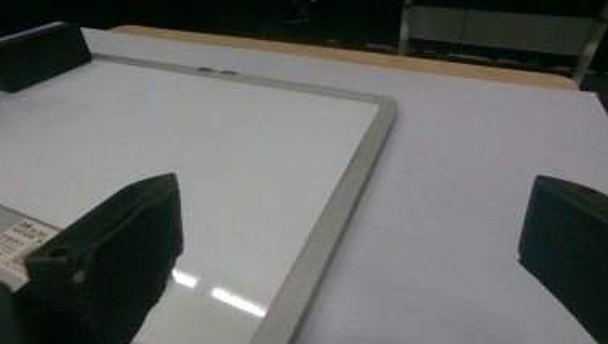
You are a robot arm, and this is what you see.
What's the distance from my viewpoint to the spot at [45, 232]? I need it in centimetres. Number only.
=> 22.9
Give the 3D distance separating the spot at [413, 77] and the spot at [255, 63]. I need it in centimetres. Number only.
=> 20.2
which of the spot at [194, 192] and the spot at [255, 63] does the camera see from farther away
=> spot at [255, 63]
